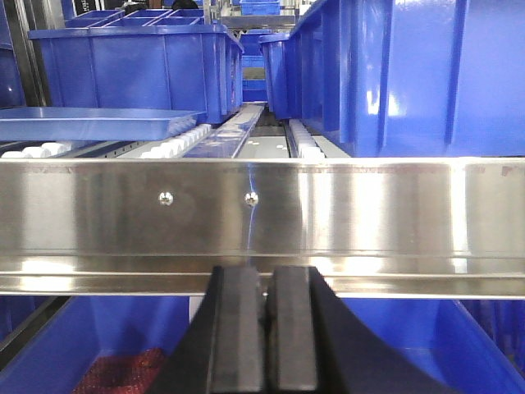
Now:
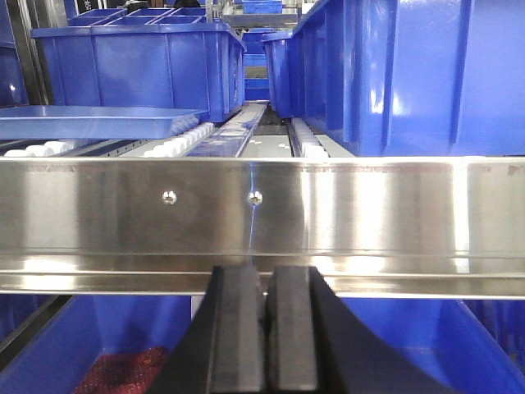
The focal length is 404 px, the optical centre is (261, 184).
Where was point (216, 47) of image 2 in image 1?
[214, 48]
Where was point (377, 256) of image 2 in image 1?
[375, 256]
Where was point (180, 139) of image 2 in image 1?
[178, 140]
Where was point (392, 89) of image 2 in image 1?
[388, 91]
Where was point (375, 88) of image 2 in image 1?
[371, 89]
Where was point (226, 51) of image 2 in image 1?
[224, 52]
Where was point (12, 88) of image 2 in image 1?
[10, 89]
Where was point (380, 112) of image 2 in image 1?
[375, 113]
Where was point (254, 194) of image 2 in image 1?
[250, 195]
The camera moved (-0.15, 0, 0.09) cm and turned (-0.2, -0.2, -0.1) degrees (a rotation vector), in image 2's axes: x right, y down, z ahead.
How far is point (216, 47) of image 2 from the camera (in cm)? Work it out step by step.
In image 1: (214, 48)
Lens distortion: small
Corrected for the turn = (214, 48) rotated by (0.2, 0.2, 0.1) degrees = (216, 46)
Shift in y = 46 - 47 = -1 px, too small to triangulate
Depth by eye: about 69.4 cm
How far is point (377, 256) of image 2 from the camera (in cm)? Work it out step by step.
In image 1: (375, 256)
Lens distortion: small
Corrected for the turn = (375, 256) rotated by (0.2, 0.2, 0.1) degrees = (376, 255)
Shift in x = 376 - 377 = -1 px, too small to triangulate
Depth by eye: about 28.1 cm
